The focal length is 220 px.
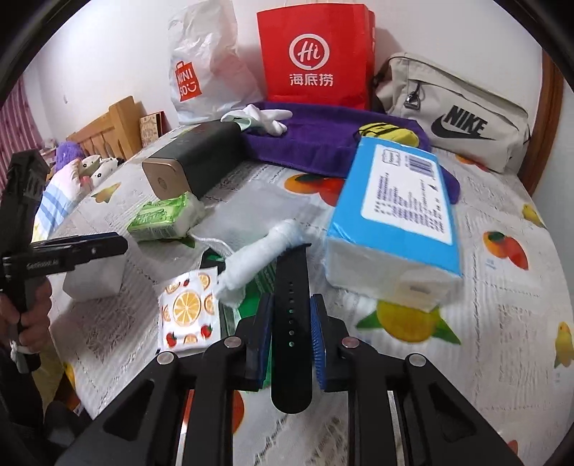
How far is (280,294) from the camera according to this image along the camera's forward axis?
12.5 cm

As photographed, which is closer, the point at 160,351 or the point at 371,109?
the point at 160,351

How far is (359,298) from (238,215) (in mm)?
144

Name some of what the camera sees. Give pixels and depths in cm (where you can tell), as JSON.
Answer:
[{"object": "block", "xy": [95, 278]}, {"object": "beige Nike pouch", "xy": [455, 115], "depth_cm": 26.7}, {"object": "rolled white cloth", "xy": [258, 251], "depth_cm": 13.8}, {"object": "purple towel", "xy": [315, 140]}, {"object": "blue tissue pack", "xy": [394, 215], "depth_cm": 12.8}, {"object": "black perforated strap", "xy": [291, 323], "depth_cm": 11.6}]

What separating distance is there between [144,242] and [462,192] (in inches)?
16.18

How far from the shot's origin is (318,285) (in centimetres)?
16.5

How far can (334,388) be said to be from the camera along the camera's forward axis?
0.217 ft

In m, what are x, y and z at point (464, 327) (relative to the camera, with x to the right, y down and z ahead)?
(0.136, 0.066, 0.125)

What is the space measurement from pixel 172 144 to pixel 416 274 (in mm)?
292

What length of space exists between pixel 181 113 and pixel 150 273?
50.3 centimetres

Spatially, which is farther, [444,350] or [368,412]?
[444,350]

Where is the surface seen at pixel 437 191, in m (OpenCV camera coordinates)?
(0.114, -0.041, 0.143)

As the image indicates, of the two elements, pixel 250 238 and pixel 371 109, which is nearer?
pixel 250 238

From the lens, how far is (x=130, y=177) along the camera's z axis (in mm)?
321

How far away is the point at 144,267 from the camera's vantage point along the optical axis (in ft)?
0.60

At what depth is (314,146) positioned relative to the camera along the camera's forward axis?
0.24 metres

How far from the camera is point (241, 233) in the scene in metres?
0.20

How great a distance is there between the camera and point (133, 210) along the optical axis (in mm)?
250
